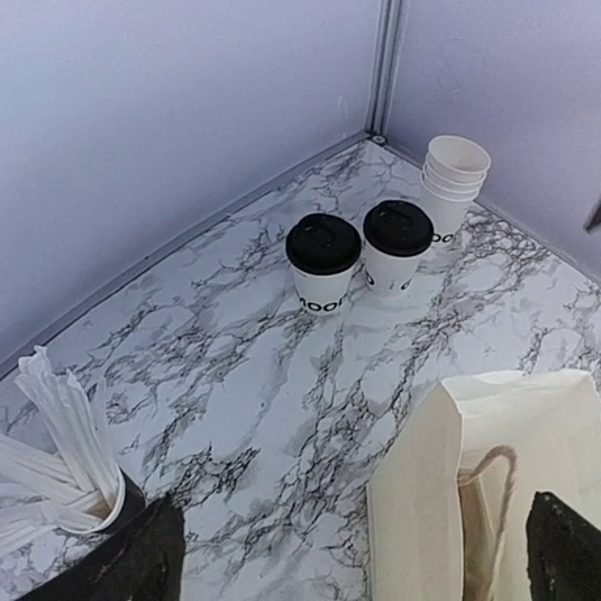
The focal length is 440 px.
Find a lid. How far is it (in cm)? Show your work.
Pixel: (399, 229)
Edge pixels: (364, 219), (432, 236)
Size in the image = √((432 - 364)² + (236 - 219)²) = 70 px
Physical size ≈ 8.6 cm
Depth = focal length × physical size / size in the image = 440 × 8.6 / 70 = 54.1 cm
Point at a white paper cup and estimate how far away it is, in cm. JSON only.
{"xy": [460, 160], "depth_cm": 58.9}
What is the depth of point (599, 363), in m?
0.576
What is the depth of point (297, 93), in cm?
68.7
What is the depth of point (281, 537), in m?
0.416
